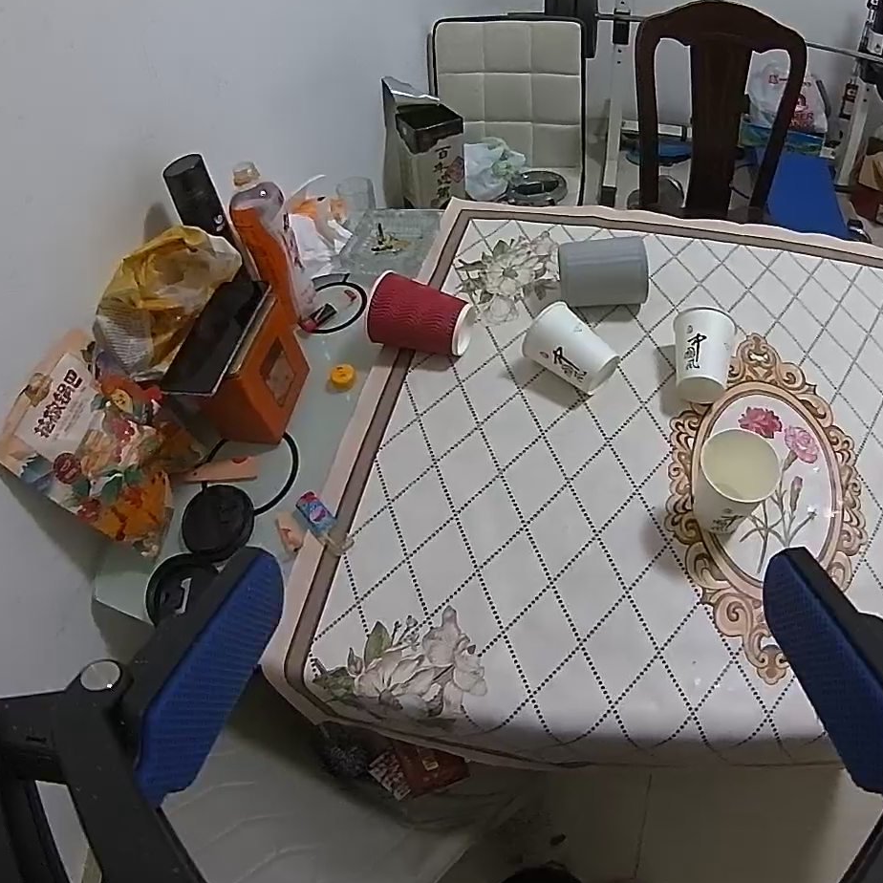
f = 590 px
Prompt: Fingers open to 6 centimeters. Is the grey cup near (608,268) too wide for them?
Response: yes

Prompt: In this gripper camera view, is the white paper cup near (560,341) too wide to fit between fingers that open to 10 centimeters?
Response: no

Prompt: Imagine sliding the bottle near (257,212) to where the grey cup near (608,268) is: how far left/right, up/down and forward/back does it go, by the camera's axes? Report lengths in centimeters.
Response: right: 40.2 centimeters, down: 6.0 centimeters, forward: 6.7 centimeters

Prompt: Would a person carrying the white paper cup near (560,341) over to the bottle have to move it toward the right or the left side of the photo?
Response: left

